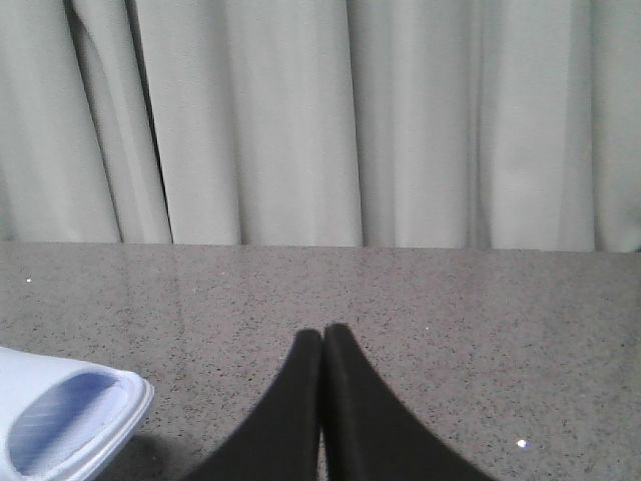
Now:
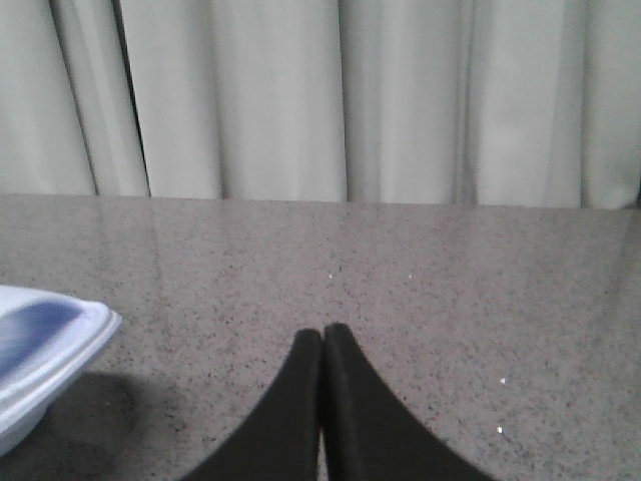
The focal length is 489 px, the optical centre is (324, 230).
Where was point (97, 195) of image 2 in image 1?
[122, 243]
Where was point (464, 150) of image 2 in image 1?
[477, 196]
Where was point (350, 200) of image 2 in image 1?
[365, 246]
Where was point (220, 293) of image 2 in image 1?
[242, 347]
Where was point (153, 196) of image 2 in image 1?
[176, 244]
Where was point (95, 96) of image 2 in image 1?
[122, 150]
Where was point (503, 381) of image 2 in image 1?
[521, 443]
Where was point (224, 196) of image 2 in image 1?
[244, 243]
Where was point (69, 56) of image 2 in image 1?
[98, 113]
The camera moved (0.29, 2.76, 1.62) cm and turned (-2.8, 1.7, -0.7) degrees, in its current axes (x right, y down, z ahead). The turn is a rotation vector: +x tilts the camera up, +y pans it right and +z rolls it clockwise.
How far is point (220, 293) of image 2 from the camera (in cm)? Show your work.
In image 1: (242, 347)
Lens distortion: small
With the camera's turn undone = (242, 347) rotated by (2.8, -1.7, 0.7) degrees = (227, 321)
Disparity in y = 321 - 293 = 28 px
Pixels from centre = 321 - 230 = 91 px
Depth = (focal length * move down - pixels from centre * move ahead) / disparity = (489 * 2.76 - 91 * 1.62) / 28 = (1349.64 - 147.42) / 28 = 1202.22 / 28 = 42.9 cm
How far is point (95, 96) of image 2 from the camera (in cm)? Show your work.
In image 1: (122, 150)
Lens distortion: small
With the camera's turn undone = (122, 150) rotated by (2.8, -1.7, 0.7) degrees = (104, 121)
Disparity in y = 121 - 96 = 25 px
Pixels from centre = 121 - 230 = -109 px
Depth = (focal length * move down - pixels from centre * move ahead) / disparity = (489 * 2.76 - (-109) * 1.62) / 25 = (1349.64 - (-176.58)) / 25 = 1526.22 / 25 = 61.0 cm
